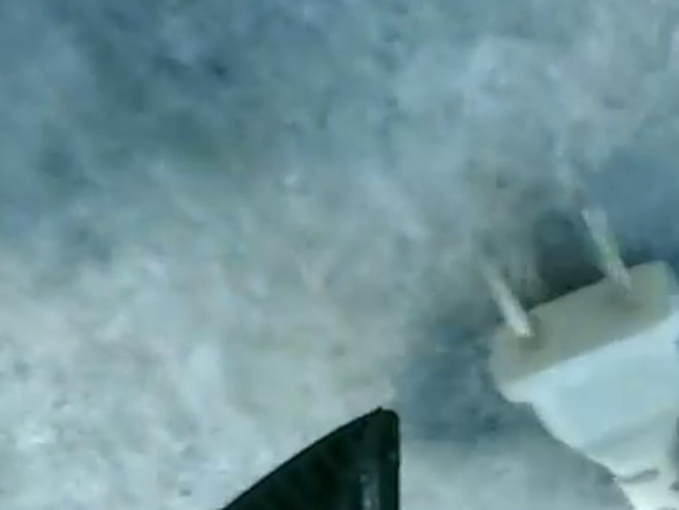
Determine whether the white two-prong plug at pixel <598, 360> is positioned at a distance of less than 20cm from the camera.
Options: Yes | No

Yes

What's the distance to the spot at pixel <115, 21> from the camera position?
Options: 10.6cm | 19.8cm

10.6cm

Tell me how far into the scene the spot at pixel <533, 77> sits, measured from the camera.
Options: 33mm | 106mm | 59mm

106mm

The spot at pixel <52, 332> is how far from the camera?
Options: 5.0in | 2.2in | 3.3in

5.0in

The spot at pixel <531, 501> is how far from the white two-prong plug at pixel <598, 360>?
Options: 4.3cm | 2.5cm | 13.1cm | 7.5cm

4.3cm

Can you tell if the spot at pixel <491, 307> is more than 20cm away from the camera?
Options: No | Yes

No

